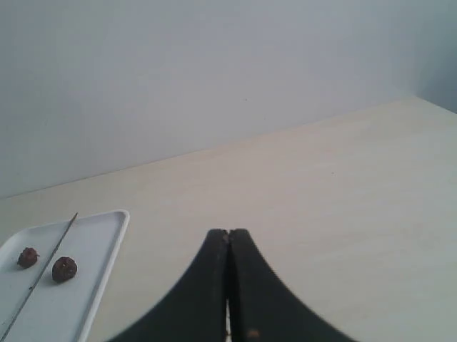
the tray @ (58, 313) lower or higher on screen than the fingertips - Lower
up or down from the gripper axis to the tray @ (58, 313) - Down
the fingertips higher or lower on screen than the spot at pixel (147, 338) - Higher
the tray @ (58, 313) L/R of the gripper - Left
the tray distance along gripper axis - 20.5cm
